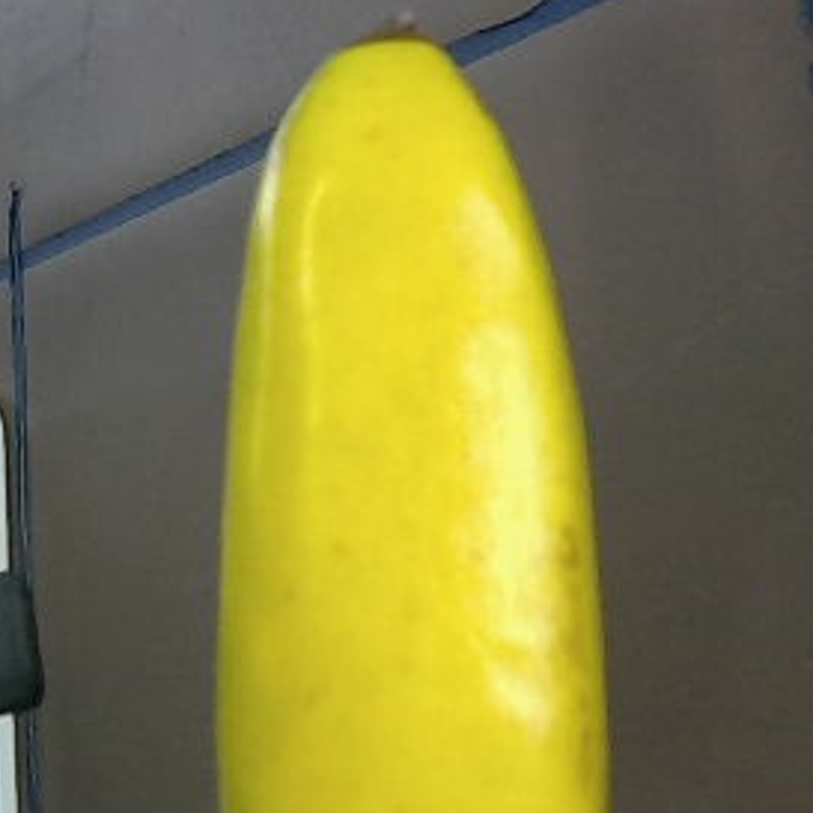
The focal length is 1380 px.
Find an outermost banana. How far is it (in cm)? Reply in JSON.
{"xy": [412, 668], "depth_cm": 12.2}
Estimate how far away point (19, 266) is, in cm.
65.9
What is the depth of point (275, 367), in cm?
13.7
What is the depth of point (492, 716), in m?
0.122
